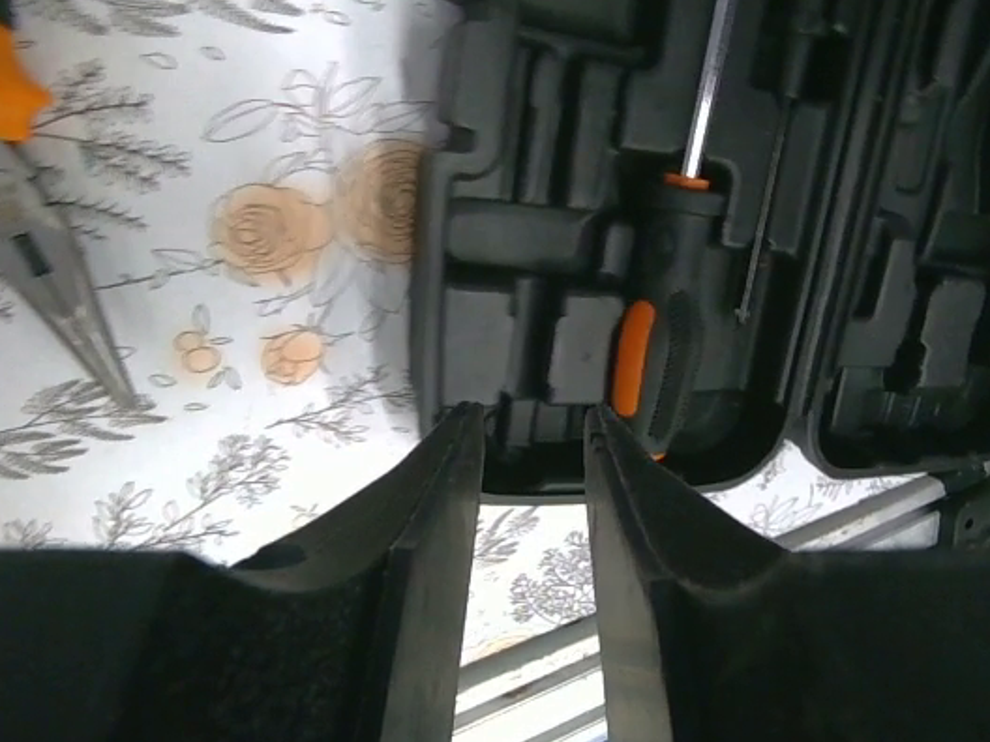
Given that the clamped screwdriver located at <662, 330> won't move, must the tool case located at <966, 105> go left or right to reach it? Left.
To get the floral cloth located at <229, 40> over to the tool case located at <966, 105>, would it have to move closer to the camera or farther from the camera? Farther.
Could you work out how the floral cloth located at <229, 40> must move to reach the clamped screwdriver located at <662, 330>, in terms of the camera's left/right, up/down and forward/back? 12.2 centimetres to the right, then 7.7 centimetres down, then 4.4 centimetres forward.
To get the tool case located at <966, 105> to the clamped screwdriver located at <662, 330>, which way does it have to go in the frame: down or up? Down.
